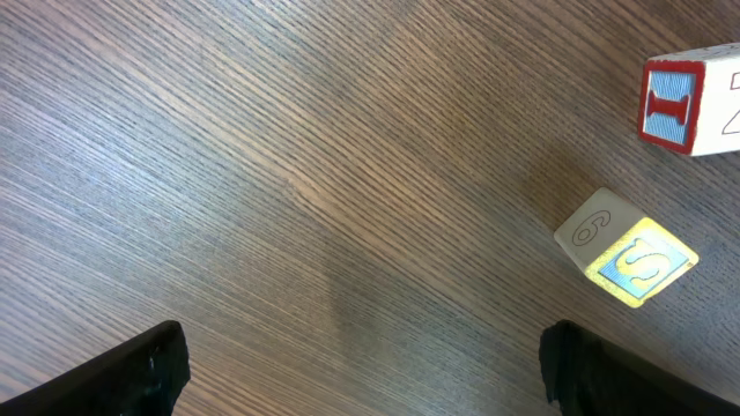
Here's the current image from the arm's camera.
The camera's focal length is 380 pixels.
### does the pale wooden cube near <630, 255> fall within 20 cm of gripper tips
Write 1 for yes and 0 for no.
1

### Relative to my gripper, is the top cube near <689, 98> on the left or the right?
Right.

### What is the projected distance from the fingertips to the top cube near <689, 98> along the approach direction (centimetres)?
About 5.0 cm.

